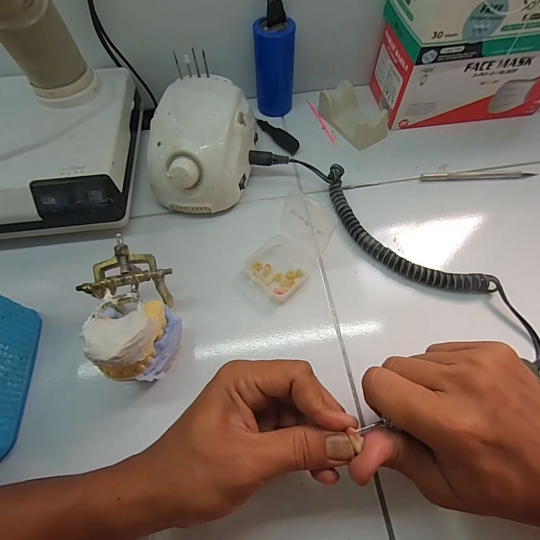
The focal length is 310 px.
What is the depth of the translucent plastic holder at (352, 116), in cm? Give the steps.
Opposite edges: (324, 90), (380, 140)
Actual span across the view: about 10.0 cm
Span in pixels = sqrt((380 - 324)^2 + (140 - 90)^2) = 75 px
Distance = focal length * actual span / span in pixels = 310 * 10.0 / 75 = 41.3 cm
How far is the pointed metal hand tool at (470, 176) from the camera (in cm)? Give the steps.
Opposite edges: (419, 177), (537, 174)
Actual span across the view: about 14.1 cm
Span in pixels = sqrt((537 - 419)^2 + (177 - 174)^2) = 118 px
Distance = focal length * actual span / span in pixels = 310 * 14.1 / 118 = 37.0 cm
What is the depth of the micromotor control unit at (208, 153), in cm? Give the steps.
Opposite edges: (202, 75), (201, 213)
Actual span across the view: about 15.5 cm
Span in pixels = sqrt((202 - 201)^2 + (213 - 75)^2) = 138 px
Distance = focal length * actual span / span in pixels = 310 * 15.5 / 138 = 34.8 cm
